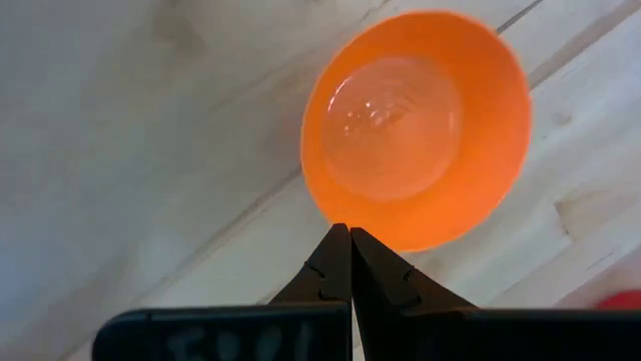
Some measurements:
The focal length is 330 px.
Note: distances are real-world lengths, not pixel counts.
**Distance between point [539, 294] and point [75, 129] please**
Roughly 34.9cm

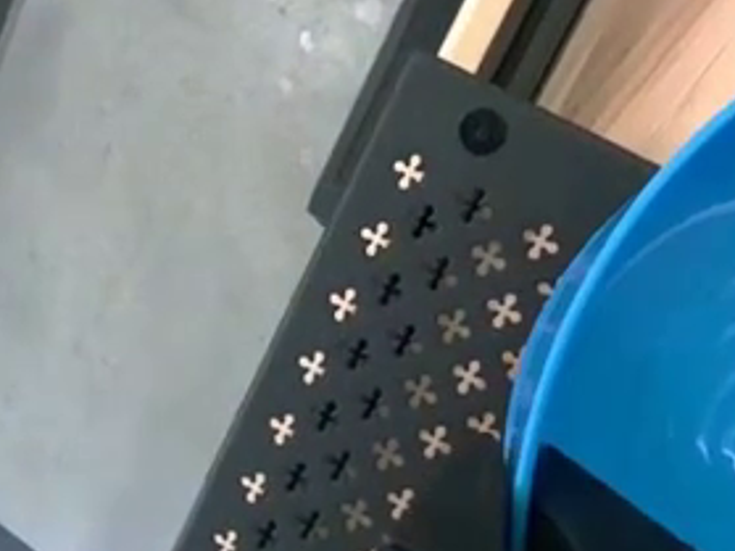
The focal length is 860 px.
**Distance between point [175, 433] and point [551, 262] please**
Roughly 126.5cm

